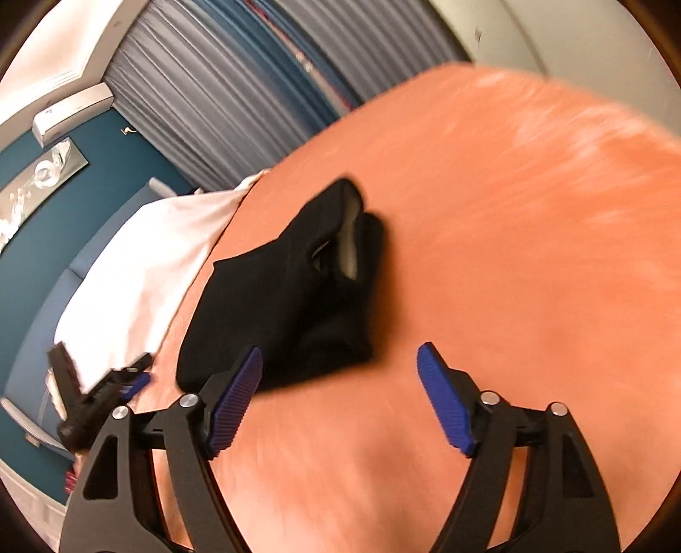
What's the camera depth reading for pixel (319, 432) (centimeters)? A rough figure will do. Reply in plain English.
Maybe 17 centimeters.

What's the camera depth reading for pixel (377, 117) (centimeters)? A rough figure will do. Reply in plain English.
Maybe 72 centimeters.

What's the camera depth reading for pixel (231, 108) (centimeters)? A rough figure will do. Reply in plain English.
Maybe 151 centimeters.

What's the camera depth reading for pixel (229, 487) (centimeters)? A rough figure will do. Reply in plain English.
Maybe 17 centimeters.

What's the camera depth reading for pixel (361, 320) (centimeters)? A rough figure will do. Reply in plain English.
Maybe 19 centimeters.

